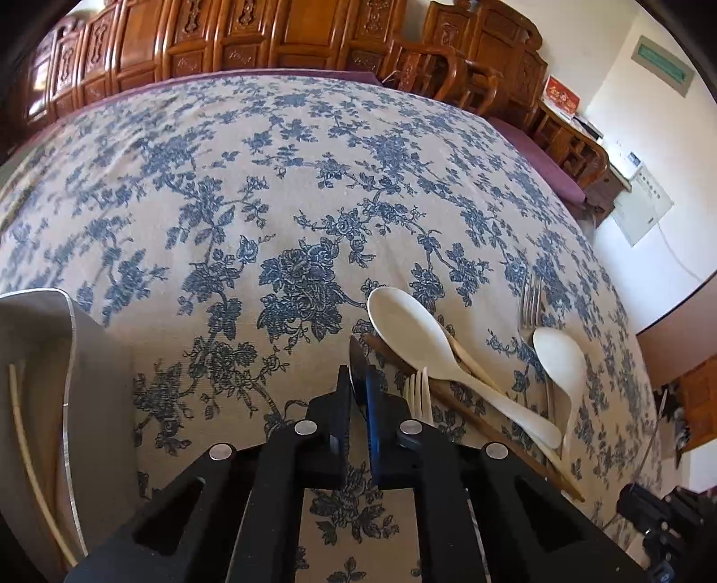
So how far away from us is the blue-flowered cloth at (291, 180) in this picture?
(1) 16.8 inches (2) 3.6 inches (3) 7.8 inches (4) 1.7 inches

3

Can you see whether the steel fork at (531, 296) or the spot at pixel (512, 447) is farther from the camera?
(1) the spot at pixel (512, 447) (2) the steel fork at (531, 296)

2

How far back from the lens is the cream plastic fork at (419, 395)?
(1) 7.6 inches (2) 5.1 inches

2

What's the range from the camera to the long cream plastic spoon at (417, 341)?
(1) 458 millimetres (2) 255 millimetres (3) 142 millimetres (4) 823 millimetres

3

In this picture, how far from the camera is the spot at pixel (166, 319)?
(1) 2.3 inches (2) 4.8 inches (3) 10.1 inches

2

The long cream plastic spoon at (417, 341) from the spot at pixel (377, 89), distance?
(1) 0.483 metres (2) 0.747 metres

1

